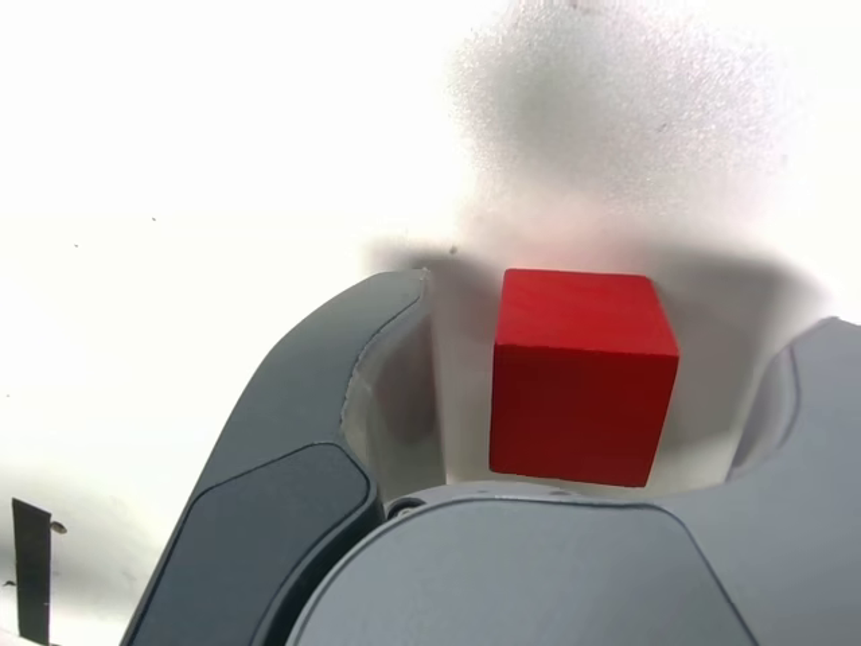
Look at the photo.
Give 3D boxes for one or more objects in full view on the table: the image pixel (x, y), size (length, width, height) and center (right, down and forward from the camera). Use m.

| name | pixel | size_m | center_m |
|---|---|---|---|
| red cube | [585, 365] | [0.038, 0.036, 0.044] | [0.036, 0.011, 0.137] |

